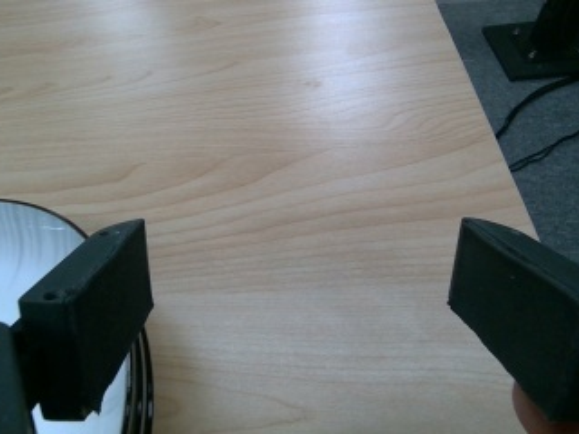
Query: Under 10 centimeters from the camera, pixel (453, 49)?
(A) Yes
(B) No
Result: B
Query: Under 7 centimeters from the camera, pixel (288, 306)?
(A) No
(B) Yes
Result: A
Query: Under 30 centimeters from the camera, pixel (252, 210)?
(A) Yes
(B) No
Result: A
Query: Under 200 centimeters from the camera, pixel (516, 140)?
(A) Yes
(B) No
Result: A
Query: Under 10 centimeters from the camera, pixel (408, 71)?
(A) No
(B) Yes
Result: A
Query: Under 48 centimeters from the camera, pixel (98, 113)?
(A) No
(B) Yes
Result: B
